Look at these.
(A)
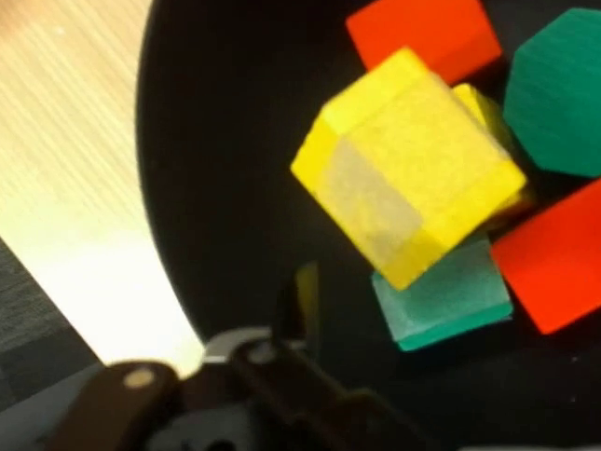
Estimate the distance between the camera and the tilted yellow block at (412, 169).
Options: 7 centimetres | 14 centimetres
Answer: 14 centimetres
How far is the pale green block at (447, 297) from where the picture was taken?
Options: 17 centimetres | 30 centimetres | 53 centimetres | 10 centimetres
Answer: 17 centimetres
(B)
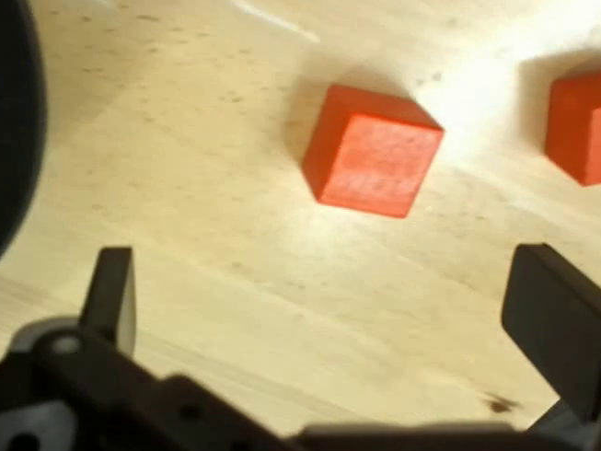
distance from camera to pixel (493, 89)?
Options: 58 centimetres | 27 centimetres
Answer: 27 centimetres
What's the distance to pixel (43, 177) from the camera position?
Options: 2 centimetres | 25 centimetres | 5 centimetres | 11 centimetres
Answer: 25 centimetres
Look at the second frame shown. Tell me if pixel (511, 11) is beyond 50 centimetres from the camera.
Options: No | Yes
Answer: No
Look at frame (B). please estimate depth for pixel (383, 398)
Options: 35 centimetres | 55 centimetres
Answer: 35 centimetres
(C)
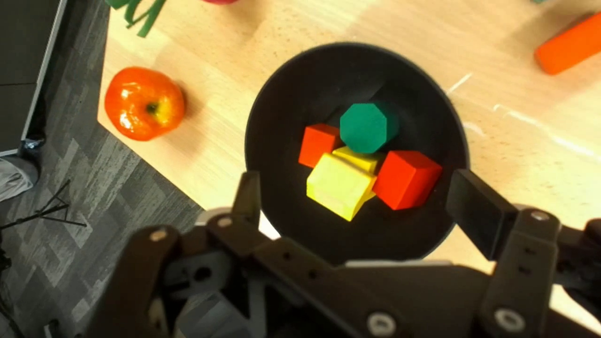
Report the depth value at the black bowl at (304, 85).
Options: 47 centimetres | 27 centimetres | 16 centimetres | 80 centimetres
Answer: 27 centimetres
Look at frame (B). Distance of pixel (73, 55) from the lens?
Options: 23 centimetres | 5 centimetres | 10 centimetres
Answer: 23 centimetres
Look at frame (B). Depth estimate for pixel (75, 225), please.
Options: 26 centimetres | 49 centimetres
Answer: 26 centimetres
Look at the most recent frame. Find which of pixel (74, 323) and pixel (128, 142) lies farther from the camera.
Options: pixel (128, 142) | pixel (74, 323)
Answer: pixel (74, 323)
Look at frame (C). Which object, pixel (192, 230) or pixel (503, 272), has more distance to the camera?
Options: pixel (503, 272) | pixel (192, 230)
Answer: pixel (192, 230)
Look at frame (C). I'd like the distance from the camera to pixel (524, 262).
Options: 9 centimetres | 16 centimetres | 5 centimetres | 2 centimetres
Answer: 9 centimetres
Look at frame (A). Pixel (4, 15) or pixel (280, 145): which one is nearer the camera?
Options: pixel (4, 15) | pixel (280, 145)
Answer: pixel (280, 145)
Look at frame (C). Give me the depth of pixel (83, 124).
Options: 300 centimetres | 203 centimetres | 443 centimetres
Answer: 203 centimetres
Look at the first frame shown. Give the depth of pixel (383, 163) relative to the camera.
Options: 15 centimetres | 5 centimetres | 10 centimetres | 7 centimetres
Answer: 15 centimetres
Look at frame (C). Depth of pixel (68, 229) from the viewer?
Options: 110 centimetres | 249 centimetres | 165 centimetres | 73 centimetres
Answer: 249 centimetres
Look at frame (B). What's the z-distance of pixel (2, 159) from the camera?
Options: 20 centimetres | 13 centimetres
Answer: 20 centimetres
